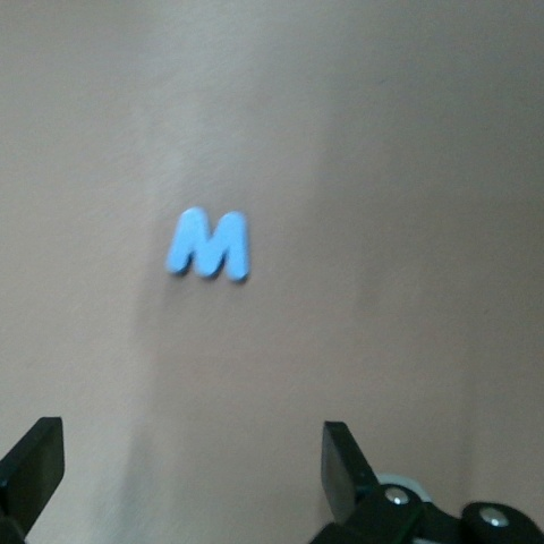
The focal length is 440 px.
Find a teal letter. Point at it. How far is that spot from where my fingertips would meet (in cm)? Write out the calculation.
Where the fingertips would meet: at (193, 442), depth ≈ 16.4 cm
Teal letter: at (193, 244), depth ≈ 21.2 cm
Ahead = object depth − fingertip depth = 21.2 − 16.4 = 4.8 cm
Right of the fingertips ≈ -0.3 cm
Down from the fingertips ≈ -7.8 cm
Distance = √(ahead² + right² + down²) = √(4.8² + (-0.3)² + (-7.8)²) = 9.2 cm
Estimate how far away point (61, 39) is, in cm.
23.1
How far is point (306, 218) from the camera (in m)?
0.215
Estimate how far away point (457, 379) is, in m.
0.204
